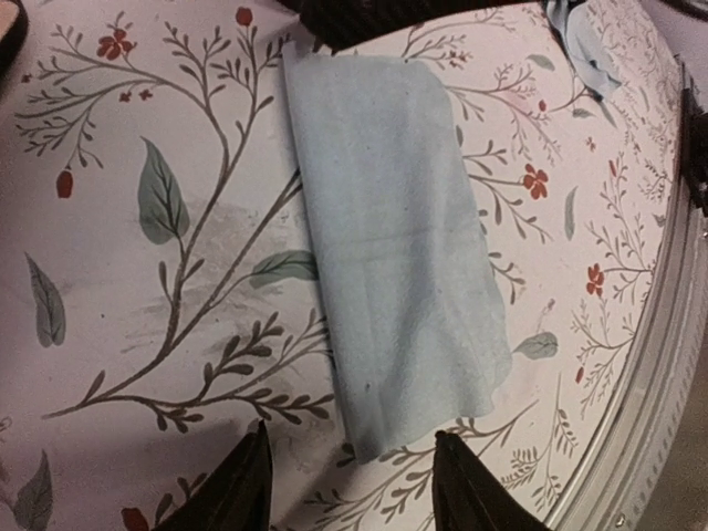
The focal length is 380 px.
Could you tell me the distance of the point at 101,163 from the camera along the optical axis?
0.295ft

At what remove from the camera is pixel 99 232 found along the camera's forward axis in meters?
0.088

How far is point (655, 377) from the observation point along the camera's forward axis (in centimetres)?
19.0

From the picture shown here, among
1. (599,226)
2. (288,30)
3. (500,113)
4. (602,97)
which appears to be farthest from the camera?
(602,97)

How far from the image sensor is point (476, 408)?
12.8cm

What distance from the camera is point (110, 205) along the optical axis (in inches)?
3.55

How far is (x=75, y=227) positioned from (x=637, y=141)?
32.9 centimetres

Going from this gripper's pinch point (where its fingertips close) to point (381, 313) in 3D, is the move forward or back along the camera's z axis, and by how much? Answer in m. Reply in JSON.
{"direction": "forward", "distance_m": 0.024}

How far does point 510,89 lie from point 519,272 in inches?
3.53

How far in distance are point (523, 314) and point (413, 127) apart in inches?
3.39

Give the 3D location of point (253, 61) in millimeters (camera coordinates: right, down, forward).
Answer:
(-32, -66, 111)

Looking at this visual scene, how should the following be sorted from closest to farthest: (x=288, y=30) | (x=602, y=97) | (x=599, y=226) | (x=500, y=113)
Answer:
(x=288, y=30)
(x=500, y=113)
(x=599, y=226)
(x=602, y=97)

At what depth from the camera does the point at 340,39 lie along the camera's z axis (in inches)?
3.34

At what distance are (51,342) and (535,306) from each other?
173 millimetres

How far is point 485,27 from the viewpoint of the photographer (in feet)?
0.527

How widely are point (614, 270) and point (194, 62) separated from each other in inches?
8.76

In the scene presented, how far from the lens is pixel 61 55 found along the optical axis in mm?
86

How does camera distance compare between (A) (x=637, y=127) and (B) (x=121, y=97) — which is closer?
(B) (x=121, y=97)

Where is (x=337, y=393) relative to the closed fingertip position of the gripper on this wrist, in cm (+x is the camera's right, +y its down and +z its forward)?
(-0.4, -1.2, 1.5)

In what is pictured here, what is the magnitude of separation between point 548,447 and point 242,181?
167 mm

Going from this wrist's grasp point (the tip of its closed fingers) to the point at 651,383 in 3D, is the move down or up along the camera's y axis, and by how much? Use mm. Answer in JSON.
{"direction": "down", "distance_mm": 30}

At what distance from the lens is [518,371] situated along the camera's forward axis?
13.8cm

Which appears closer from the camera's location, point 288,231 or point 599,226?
point 288,231

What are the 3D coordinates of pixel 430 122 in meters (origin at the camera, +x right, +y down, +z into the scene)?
(0.031, -0.053, 0.135)

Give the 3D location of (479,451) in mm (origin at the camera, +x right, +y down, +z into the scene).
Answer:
(49, 74, 126)

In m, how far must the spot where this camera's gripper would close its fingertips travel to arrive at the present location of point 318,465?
0.018

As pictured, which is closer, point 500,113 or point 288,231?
point 288,231
